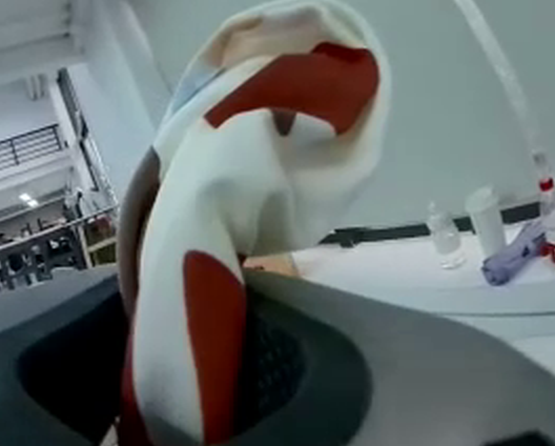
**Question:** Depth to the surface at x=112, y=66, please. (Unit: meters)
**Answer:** 2.24

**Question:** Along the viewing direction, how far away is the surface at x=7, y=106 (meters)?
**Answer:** 3.82

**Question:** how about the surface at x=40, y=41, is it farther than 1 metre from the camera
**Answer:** Yes.

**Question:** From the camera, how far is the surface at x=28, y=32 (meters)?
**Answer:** 2.14

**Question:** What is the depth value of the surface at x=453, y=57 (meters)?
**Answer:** 0.89

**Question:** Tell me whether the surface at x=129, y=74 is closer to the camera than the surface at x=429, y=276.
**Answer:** No.

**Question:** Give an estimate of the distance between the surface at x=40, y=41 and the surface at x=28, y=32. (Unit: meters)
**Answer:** 0.25

